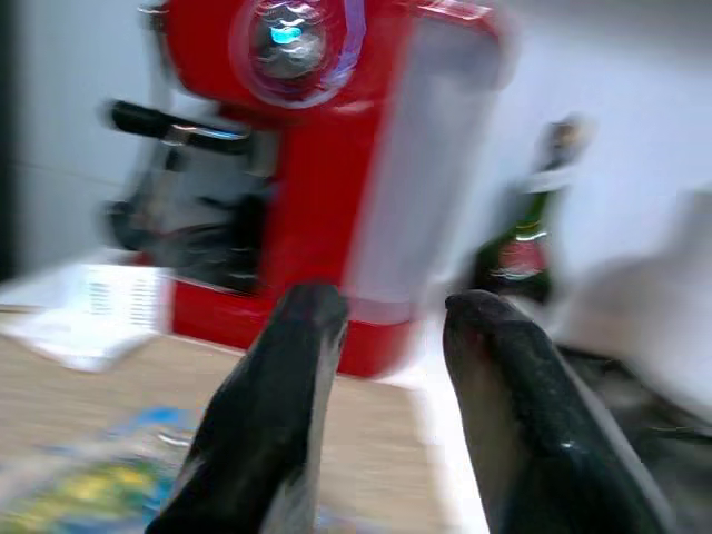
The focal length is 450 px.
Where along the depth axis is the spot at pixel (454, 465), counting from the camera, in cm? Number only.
30.3
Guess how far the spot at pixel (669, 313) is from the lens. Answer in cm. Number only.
37.3
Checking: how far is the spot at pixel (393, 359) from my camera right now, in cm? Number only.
39.4
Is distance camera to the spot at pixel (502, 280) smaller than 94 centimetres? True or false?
true
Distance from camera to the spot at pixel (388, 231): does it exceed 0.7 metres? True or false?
false
